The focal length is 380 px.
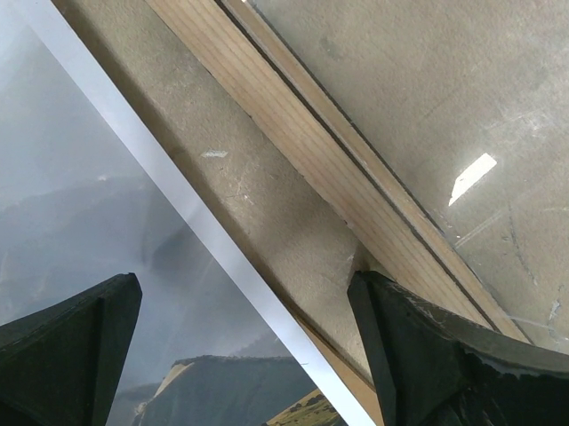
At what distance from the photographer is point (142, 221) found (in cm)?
15.2

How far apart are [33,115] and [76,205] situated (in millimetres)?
37

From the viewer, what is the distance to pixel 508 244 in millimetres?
139

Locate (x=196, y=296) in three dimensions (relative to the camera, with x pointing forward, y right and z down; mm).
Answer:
(164, -39, 37)

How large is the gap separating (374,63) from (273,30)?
3.3cm

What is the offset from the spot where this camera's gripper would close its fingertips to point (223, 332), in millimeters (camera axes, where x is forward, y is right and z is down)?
(23, -13, 27)

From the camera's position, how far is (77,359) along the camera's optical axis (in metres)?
0.098

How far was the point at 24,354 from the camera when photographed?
0.250ft

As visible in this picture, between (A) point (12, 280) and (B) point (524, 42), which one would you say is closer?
(B) point (524, 42)

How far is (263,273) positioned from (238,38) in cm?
8.9

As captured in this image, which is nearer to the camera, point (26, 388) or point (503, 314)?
point (26, 388)

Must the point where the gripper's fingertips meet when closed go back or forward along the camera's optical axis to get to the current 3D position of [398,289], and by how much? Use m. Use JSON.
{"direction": "back", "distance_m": 0.027}

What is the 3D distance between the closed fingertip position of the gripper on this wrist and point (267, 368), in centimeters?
5.4

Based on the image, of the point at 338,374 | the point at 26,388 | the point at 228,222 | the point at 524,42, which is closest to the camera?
the point at 26,388

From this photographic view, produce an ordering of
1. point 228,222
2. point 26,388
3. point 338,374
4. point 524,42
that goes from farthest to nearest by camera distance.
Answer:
point 338,374, point 228,222, point 524,42, point 26,388

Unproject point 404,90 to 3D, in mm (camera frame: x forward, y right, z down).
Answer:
(122, 38, -39)

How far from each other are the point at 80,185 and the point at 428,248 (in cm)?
13.7

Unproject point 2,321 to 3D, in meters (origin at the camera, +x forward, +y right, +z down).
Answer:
(0.188, -0.145, 0.056)

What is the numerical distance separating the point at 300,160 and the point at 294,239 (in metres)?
0.032

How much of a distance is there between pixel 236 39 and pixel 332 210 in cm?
6.7

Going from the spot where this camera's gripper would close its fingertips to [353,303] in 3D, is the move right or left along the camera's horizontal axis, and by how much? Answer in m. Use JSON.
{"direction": "right", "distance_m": 0.042}

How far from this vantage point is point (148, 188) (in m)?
0.146

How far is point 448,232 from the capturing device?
5.51 inches

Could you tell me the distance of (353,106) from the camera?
126mm

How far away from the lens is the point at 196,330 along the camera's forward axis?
0.172 meters

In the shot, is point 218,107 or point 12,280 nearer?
point 218,107

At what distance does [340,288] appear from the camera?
156 mm
